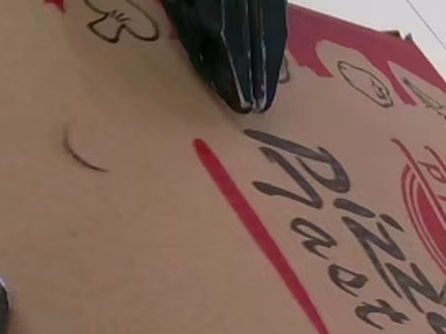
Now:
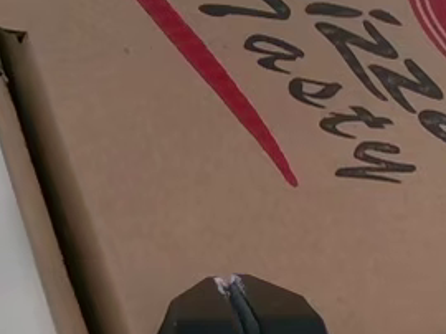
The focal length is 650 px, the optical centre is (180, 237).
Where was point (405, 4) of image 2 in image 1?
[404, 213]
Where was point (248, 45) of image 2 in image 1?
[293, 226]
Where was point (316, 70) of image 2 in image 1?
[347, 259]
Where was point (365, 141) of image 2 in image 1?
[391, 333]
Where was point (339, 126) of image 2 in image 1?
[369, 316]
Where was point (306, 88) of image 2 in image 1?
[341, 275]
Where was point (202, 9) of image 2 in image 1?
[255, 184]
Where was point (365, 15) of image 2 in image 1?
[377, 217]
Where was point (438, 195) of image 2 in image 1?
out of view
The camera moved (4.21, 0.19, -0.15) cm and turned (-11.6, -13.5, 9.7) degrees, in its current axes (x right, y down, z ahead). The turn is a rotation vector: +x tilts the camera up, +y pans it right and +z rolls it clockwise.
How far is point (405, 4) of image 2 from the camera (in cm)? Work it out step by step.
In image 1: (404, 213)
Lens distortion: small
Without the rotation = (404, 213) rotated by (11.6, 13.5, -9.7) degrees = (586, 8)
Disparity in x = 586 − 405 = 181 px
Pixels from centre = 586 − 180 = 406 px
Depth = (focal length × move right − pixels from centre × move ahead) / disparity = (650 × 4.21 − 406 × (-0.15)) / 181 = (2736.5 − (-60.9)) / 181 = 2797.4 / 181 = 15.5 cm
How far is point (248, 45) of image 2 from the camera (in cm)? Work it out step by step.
In image 1: (293, 226)
Lens distortion: small
Without the rotation = (293, 226) rotated by (11.6, 13.5, -9.7) degrees = (451, 51)
Disparity in x = 451 − 248 = 203 px
Pixels from centre = 451 − 180 = 271 px
Depth = (focal length × move right − pixels from centre × move ahead) / disparity = (650 × 4.21 − 271 × (-0.15)) / 203 = (2736.5 − (-40.65)) / 203 = 2777.15 / 203 = 13.7 cm
